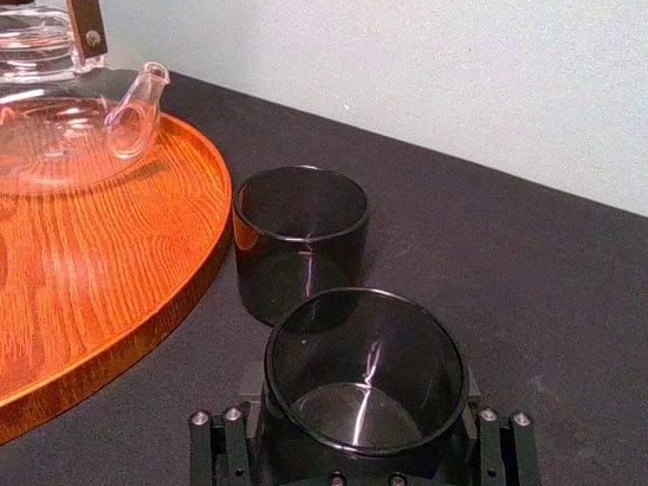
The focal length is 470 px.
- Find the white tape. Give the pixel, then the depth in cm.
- not in view
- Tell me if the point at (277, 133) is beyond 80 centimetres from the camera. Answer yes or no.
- no
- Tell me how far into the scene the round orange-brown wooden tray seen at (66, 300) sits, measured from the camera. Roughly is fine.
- 24 centimetres
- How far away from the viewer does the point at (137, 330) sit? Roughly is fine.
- 21 centimetres
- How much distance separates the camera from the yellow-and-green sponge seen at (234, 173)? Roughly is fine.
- not visible
